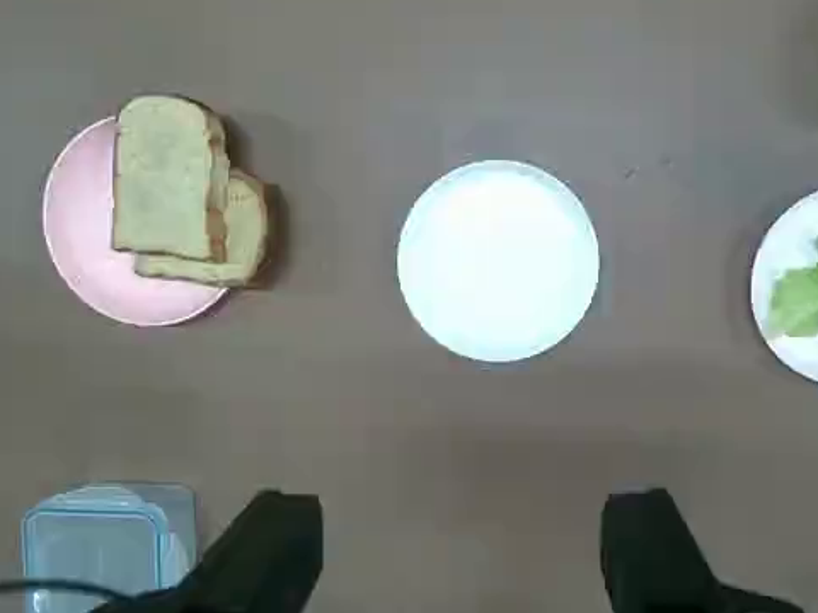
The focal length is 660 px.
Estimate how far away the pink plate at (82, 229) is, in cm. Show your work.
Real span: about 18.8 cm
Edge pixels: (60, 155), (170, 324)
Apparent span = sqrt((170 - 60)^2 + (324 - 155)^2) = 202 px
Depth = focal length * real span / apparent span = 660 * 18.8 / 202 = 61.4 cm
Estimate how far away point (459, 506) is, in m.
0.650
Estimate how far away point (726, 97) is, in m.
0.597
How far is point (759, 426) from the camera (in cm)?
62.5
